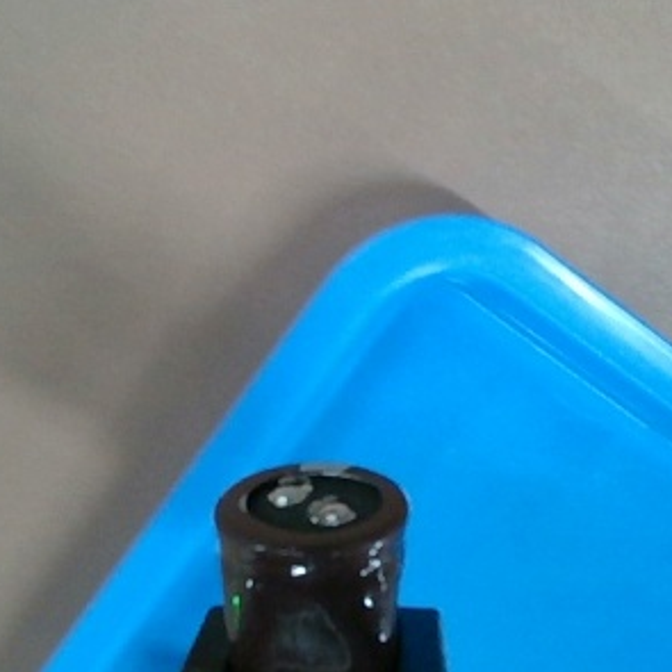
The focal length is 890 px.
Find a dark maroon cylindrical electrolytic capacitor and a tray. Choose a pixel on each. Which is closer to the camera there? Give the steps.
Dark maroon cylindrical electrolytic capacitor: pixel (310, 534), depth ≈ 13.0 cm
Tray: pixel (638, 561), depth ≈ 27.4 cm
Depths: 13.0 < 27.4
Closer to the camera: dark maroon cylindrical electrolytic capacitor
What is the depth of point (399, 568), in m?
0.14
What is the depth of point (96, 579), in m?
0.27
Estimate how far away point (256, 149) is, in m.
0.23
